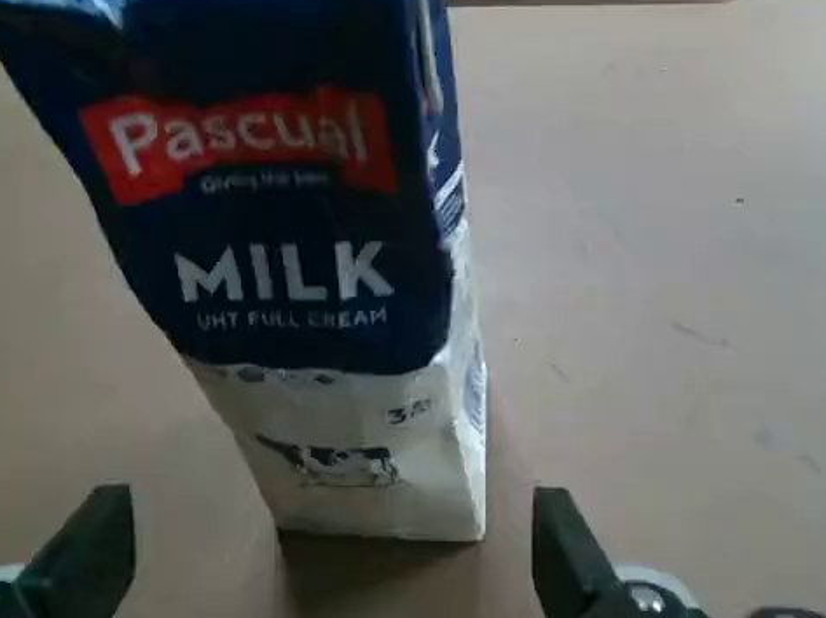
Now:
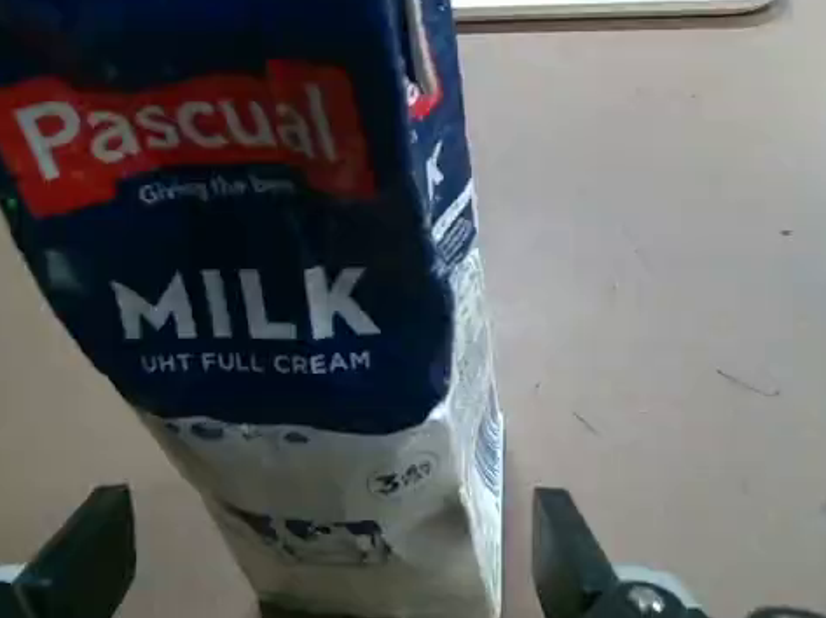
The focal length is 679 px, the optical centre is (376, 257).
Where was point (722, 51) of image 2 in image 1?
[690, 26]
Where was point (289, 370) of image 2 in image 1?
[320, 324]
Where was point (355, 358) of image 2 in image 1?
[374, 314]
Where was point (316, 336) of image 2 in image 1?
[343, 296]
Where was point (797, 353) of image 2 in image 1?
[744, 308]
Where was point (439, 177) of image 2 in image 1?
[436, 161]
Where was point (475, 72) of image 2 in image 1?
[463, 49]
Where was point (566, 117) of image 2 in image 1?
[544, 91]
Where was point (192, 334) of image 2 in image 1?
[240, 296]
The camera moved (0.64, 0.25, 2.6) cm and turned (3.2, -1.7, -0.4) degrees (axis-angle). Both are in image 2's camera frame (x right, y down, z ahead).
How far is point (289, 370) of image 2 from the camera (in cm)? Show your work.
In image 1: (320, 324)
Lens distortion: small
Without the rotation = (320, 324) rotated by (-3.2, 1.7, 0.4) degrees = (339, 362)
Shift in x = 339 - 289 = 50 px
Pixels from centre = 339 - 376 = -37 px
Depth = (focal length × move right - pixels from centre × move ahead) / shift = (679 × 0.64 - (-37) × 2.6) / 50 = (434.56 - (-96.2)) / 50 = 530.76 / 50 = 10.6 cm
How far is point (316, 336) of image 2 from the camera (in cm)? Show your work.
In image 1: (343, 296)
Lens distortion: small
Without the rotation = (343, 296) rotated by (-3.2, 1.7, 0.4) degrees = (363, 334)
Shift in x = 363 - 316 = 47 px
Pixels from centre = 363 - 376 = -13 px
Depth = (focal length × move right - pixels from centre × move ahead) / shift = (679 × 0.64 - (-13) × 2.6) / 47 = (434.56 - (-33.8)) / 47 = 468.36 / 47 = 10.0 cm
